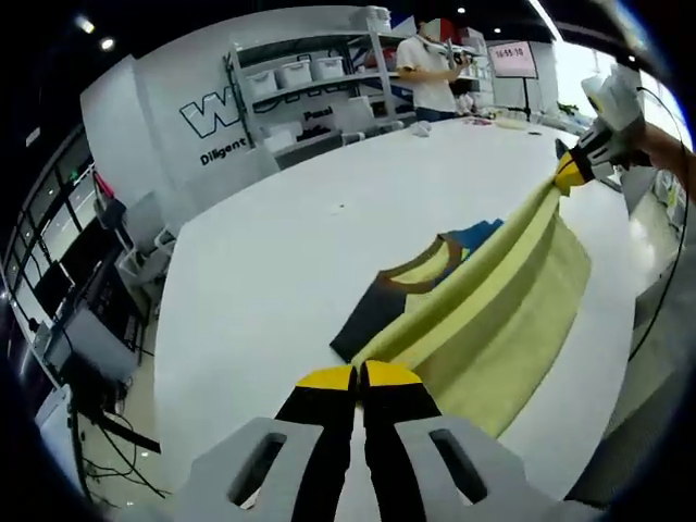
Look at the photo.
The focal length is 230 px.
Checking: how far is point (525, 153) from my camera right now? Give it in cm. Answer: 59.4 cm
Tell me which of the table located at (283, 272) and point (390, 81) is more distant from the lens. Answer: point (390, 81)
Of point (248, 197) and point (160, 193), which lies nearer to the camera? Answer: point (248, 197)
Tell me how far into the scene point (158, 266) sits, measured from the camera. Give it in cm. Answer: 133.8 cm
How far back from the lens is point (334, 326)? Give it in cm. Answer: 26.3 cm
How far is point (160, 193) to the table located at (283, 272)? Give it in cm. Answer: 224.9 cm
In this image, is point (295, 122) over 280 cm away from the camera? Reply YES or NO. Answer: NO
